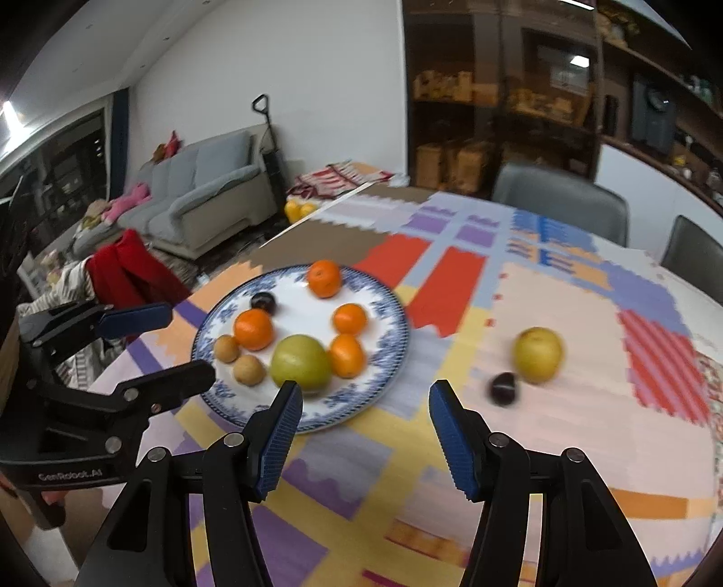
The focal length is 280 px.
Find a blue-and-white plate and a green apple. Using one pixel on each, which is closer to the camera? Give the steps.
Blue-and-white plate: at (384, 384), depth ≈ 21.0 cm
Green apple: at (300, 362), depth ≈ 18.9 cm
Comparison: 18.9 < 21.0
Closer: green apple
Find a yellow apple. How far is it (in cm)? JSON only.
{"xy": [538, 353], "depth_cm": 19.1}
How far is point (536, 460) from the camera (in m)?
0.064
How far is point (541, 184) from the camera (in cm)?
50.6
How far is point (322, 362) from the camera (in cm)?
19.7
